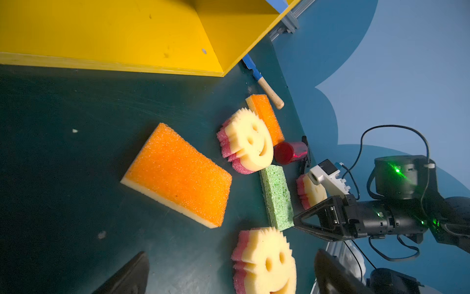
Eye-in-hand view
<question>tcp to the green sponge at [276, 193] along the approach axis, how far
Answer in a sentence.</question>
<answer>The along-axis distance from the fingertips to the green sponge at [276, 193] works out to 19.3 centimeters.</answer>
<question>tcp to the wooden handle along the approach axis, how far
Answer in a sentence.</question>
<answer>The along-axis distance from the fingertips to the wooden handle works out to 39.1 centimeters.</answer>
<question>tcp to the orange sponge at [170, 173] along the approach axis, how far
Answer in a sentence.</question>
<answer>The along-axis distance from the fingertips to the orange sponge at [170, 173] works out to 8.9 centimeters.</answer>
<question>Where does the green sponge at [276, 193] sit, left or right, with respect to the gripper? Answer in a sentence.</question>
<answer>To bring the tool in line with the green sponge at [276, 193], nudge it right.</answer>
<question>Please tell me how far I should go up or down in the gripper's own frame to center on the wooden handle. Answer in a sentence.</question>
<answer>Viewed through the wrist-mounted camera, the wooden handle is displaced vertically from the gripper's boresight by 4.6 centimeters up.</answer>
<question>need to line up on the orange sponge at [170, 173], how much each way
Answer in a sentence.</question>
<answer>The lateral and vertical move bringing the gripper in line with the orange sponge at [170, 173] is 6.1 centimeters to the left and 0.2 centimeters up.</answer>
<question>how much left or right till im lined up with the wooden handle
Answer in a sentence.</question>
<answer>The lateral move that lines the hand up with the wooden handle is 11.1 centimeters to the right.</answer>
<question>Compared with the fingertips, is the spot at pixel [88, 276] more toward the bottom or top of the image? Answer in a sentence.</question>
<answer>The spot at pixel [88, 276] is nearer the bottom of the image than the fingertips.</answer>
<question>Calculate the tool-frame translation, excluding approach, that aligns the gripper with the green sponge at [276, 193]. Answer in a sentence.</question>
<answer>The sideways and vertical offset from the gripper's axis to the green sponge at [276, 193] is 9.0 centimeters to the right and 9.9 centimeters down.</answer>
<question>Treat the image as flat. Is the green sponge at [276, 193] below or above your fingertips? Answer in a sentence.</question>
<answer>In the image, the green sponge at [276, 193] is above the fingertips.</answer>
